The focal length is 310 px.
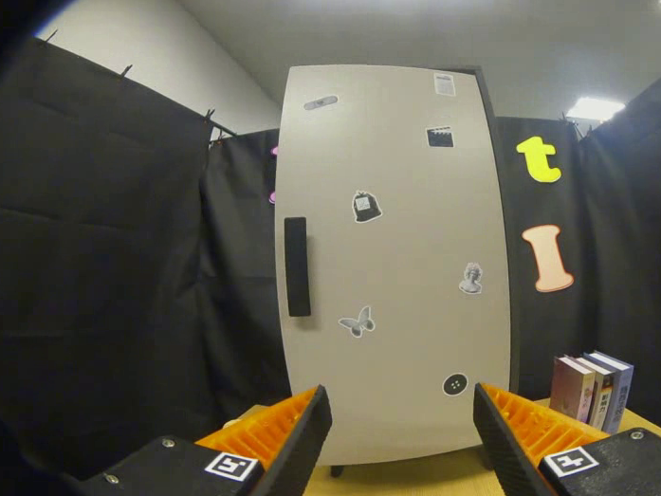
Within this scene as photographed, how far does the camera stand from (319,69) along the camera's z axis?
1.299 feet

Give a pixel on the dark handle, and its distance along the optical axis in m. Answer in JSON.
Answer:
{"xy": [297, 266], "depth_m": 0.349}

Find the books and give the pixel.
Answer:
(584, 392)

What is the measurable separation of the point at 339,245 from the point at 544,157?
3.331ft

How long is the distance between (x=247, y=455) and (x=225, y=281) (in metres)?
1.20

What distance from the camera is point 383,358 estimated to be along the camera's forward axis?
340mm

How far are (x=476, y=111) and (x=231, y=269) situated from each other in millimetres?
1077

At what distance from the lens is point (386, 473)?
453 millimetres

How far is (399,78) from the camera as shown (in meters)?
0.38

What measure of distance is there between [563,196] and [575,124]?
1.300 ft

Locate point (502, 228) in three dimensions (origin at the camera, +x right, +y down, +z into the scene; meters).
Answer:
(0.214, -0.031, 0.348)

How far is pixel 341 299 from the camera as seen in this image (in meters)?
0.35

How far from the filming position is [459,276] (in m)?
0.35

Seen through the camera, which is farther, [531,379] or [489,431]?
[531,379]

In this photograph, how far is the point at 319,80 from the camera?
1.290 feet

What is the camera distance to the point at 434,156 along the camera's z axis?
364 millimetres

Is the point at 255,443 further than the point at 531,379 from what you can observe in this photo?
No

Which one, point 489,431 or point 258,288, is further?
point 258,288

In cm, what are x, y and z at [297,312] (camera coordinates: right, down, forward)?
(-4.0, 8.2, 34.4)
